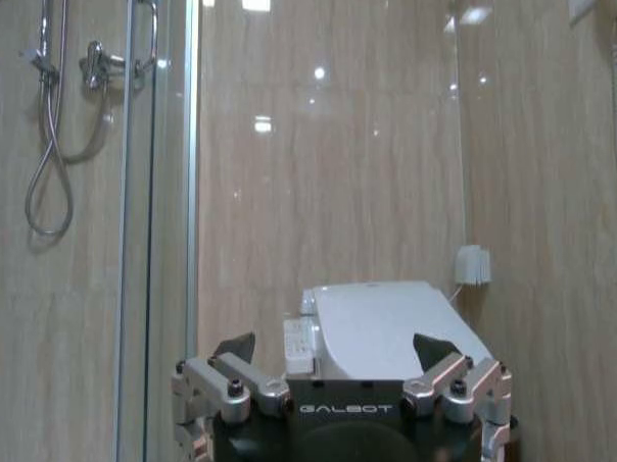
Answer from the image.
Query: Which one is closer up, the surface at (389, 12) or the surface at (60, 453)?
Result: The surface at (60, 453) is the nearer one.
Query: The surface at (410, 222) from the surface at (16, 60), distance (cm)? A rough figure will do.
Result: It's about 152 cm.
Query: the camera and the surface at (410, 222) more than 60 cm apart? (Y/N)
Result: Y.
